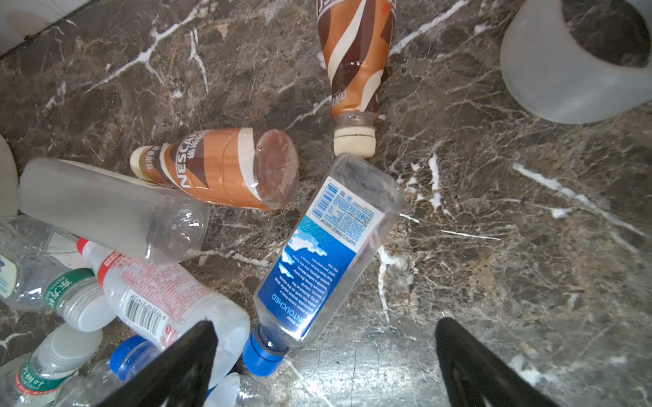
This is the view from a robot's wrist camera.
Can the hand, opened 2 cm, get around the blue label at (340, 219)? No.
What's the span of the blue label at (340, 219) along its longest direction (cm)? 8.8
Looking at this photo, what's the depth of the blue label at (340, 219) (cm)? 14.1
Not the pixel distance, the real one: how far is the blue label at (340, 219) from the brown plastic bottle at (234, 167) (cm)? 7.6
